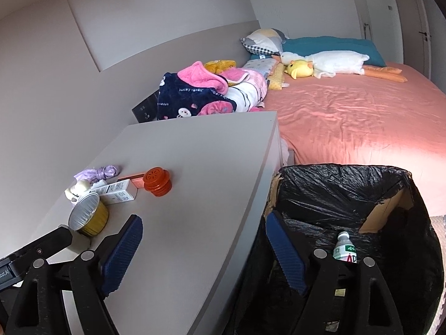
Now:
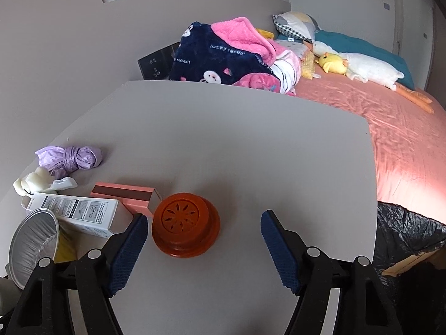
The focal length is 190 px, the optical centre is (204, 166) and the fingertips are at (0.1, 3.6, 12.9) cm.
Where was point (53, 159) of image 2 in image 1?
[88, 177]
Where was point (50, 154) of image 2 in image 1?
[85, 175]
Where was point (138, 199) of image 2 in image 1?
[139, 177]
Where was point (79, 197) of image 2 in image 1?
[110, 184]
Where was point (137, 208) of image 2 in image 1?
[138, 182]
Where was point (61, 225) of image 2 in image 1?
[101, 199]
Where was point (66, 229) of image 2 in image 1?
[104, 200]
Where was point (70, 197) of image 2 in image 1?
[105, 186]
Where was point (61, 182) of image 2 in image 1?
[98, 183]
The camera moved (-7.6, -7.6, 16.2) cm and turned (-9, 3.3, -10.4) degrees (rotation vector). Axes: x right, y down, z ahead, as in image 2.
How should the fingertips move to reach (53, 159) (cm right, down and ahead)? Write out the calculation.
In image 1: (88, 177)
Lens distortion: significant, but it mostly cancels in the depth
Corrected for the turn = (88, 177) rotated by (9, -3.3, 10.4) degrees = (74, 124)
Shift in y = 124 - 159 = -35 px
Pixels from centre = 124 - 166 = -42 px
Depth = (focal length * move down - pixels from centre * move ahead) / shift = (190 * (-7.6) - (-42) * 16.2) / (-35) = (-1444 - (-680.4)) / (-35) = -763.6 / (-35) = 21.8 cm
Right of the camera ≈ -22.8 cm
Down from the camera ≈ -1.0 cm
From the fingertips = (right, down, depth) - fingertips = (-22.8, -1.0, 21.8) - (0.1, 3.6, 12.9) = (-22.9, -4.6, 8.9) cm
Between the fingers? no
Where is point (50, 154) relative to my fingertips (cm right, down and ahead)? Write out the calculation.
In image 1: (85, 175)
Lens distortion: significant, but it mostly cancels in the depth
Corrected for the turn = (85, 175) rotated by (9, -3.3, 10.4) degrees = (70, 121)
Shift in y = 121 - 154 = -33 px
Pixels from centre = 121 - 166 = -45 px
Depth = (focal length * move down - pixels from centre * move ahead) / shift = (190 * (-7.6) - (-45) * 16.2) / (-33) = (-1444 - (-729)) / (-33) = -715 / (-33) = 21.7 cm
Right of the camera ≈ -23.4 cm
Down from the camera ≈ -1.9 cm
From the fingertips = (right, down, depth) - fingertips = (-23.4, -1.9, 21.7) - (0.1, 3.6, 12.9) = (-23.5, -5.5, 8.8) cm
Between the fingers? no
